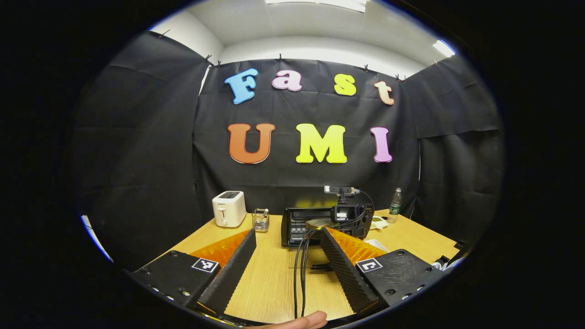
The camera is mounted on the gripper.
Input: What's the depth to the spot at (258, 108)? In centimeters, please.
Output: About 87.9 cm from the camera.
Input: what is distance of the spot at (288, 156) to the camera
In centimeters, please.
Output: Close to 90.2 cm.
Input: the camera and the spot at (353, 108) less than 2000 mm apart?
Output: Yes
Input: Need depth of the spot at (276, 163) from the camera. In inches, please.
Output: The depth is 35.2 in.
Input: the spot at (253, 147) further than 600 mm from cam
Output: Yes
